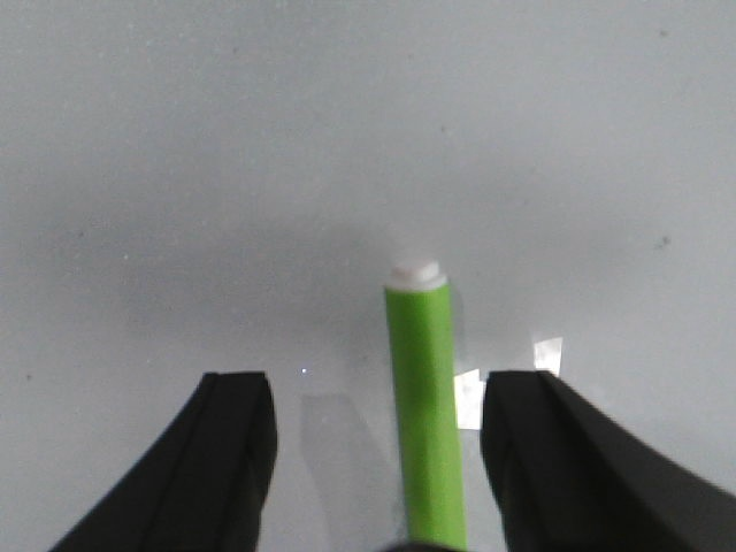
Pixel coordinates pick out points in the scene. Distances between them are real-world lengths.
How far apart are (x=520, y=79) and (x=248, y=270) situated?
0.083 m

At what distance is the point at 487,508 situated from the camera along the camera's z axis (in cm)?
15.7

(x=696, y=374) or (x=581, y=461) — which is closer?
(x=581, y=461)

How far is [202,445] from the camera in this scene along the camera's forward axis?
0.089 meters

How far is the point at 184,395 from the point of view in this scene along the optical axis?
0.156m

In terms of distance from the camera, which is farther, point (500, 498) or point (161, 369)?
point (161, 369)

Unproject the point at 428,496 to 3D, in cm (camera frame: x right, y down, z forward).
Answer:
(1.7, 6.3, 15.4)

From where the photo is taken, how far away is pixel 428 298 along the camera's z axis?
5.64 inches

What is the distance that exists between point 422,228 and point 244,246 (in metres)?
0.047

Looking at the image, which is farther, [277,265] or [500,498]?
[277,265]

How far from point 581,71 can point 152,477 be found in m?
0.124

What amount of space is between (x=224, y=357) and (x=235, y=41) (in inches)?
3.18

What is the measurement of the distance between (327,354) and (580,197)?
0.250 ft

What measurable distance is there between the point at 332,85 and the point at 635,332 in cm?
9.9

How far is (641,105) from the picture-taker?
13.6 cm

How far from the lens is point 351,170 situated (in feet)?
0.468

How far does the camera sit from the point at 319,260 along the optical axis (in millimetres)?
147

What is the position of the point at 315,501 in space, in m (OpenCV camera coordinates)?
(-0.014, 0.067, 0.160)

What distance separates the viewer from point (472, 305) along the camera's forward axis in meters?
0.147

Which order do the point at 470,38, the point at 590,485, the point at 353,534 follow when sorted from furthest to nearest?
the point at 353,534 > the point at 470,38 > the point at 590,485

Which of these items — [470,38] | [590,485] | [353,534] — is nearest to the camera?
[590,485]

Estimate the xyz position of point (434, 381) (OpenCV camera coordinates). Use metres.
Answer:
(0.018, 0.031, 0.148)

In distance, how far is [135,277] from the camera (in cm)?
15.1
